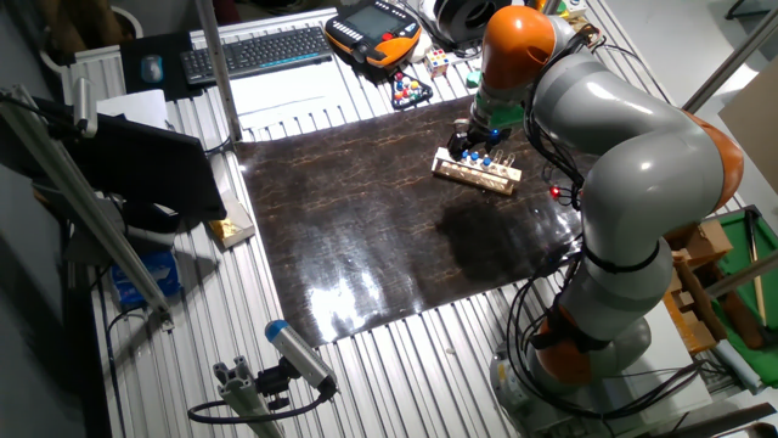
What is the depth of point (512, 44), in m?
0.95
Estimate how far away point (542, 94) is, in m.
0.88
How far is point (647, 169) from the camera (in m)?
0.70
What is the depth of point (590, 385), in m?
0.97
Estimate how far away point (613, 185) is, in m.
0.71
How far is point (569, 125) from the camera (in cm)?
84.2
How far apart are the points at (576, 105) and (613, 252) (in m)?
0.23
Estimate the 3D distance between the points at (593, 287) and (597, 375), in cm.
18.0
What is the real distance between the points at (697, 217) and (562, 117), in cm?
23.9
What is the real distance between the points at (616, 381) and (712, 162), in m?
0.45
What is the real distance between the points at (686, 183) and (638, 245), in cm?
10.3
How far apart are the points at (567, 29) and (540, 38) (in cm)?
8.3
